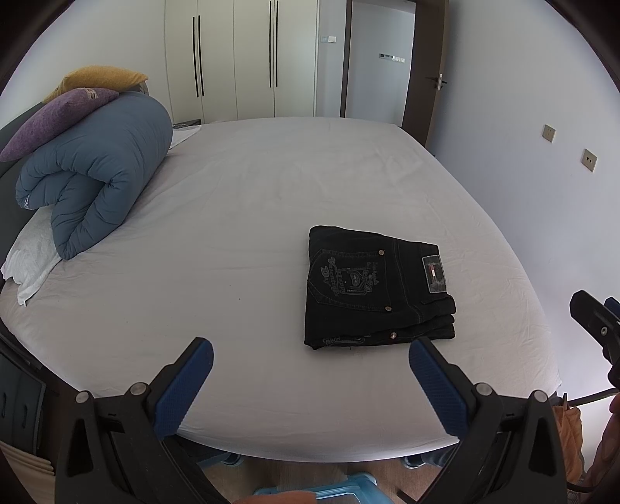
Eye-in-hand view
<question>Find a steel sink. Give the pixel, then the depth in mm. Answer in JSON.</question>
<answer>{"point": null, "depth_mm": null}</answer>
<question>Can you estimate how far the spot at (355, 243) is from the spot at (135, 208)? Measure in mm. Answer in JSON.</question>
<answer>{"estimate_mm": 683}</answer>
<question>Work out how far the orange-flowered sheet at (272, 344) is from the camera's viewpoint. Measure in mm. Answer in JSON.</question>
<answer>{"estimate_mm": null}</answer>
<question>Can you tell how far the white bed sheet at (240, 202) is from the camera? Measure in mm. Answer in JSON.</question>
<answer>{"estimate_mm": 593}</answer>
